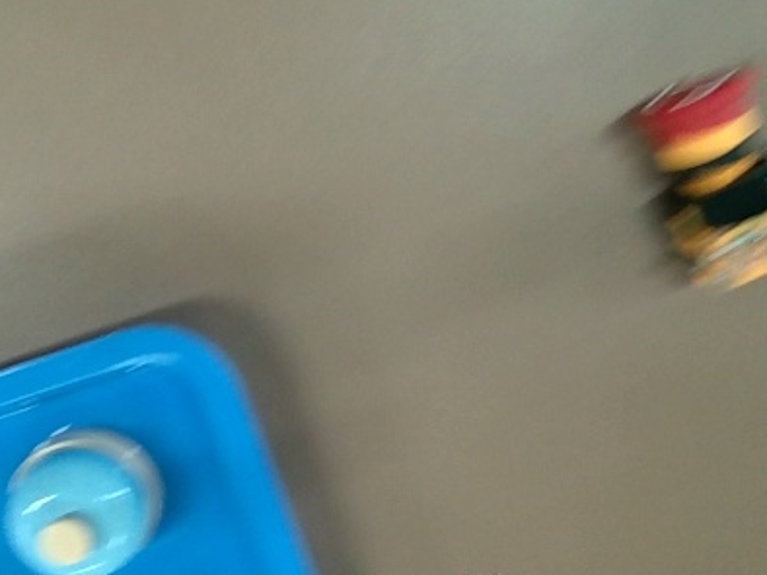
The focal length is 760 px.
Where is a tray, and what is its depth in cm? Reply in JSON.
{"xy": [273, 492], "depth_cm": 31.1}
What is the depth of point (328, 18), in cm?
29.6
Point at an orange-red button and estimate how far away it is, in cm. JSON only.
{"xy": [717, 180], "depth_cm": 28.3}
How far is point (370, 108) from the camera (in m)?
0.304
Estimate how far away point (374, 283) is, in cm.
32.2
